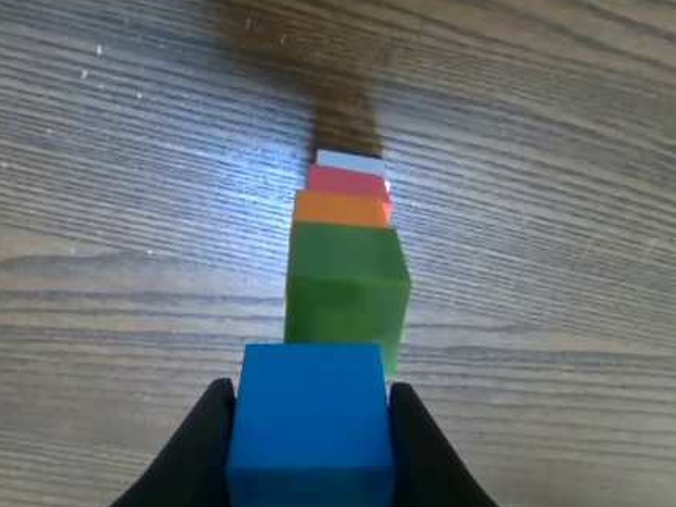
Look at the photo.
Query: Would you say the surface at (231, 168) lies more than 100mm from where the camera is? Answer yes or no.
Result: Yes
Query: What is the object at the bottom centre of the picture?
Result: A blue block
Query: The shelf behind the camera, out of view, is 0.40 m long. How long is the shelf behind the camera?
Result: 0.40 m
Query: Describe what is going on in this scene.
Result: A dark gripper is holding a block close to the camera, above a surface with a wood-grain pattern. Beyond it, several blocks of different colours appear one behind another. Light reflects off the surface, and a dark shadow or reflection stretches away past the farthest block.
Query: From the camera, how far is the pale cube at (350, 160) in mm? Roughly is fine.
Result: The depth of the pale cube at (350, 160) is 196mm.
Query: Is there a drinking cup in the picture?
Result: No, there is no drinking cup in view.
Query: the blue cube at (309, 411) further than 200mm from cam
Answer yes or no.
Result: No
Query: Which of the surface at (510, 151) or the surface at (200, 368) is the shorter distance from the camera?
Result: Depth-wise, of the surface at (510, 151) and the surface at (200, 368), the nearer is the surface at (510, 151).
